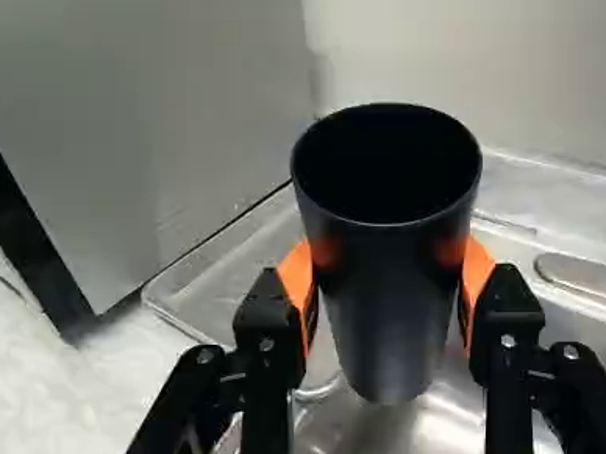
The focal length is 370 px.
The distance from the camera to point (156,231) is 421 millimeters.
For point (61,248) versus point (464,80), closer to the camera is point (61,248).
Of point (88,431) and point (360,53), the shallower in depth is point (88,431).
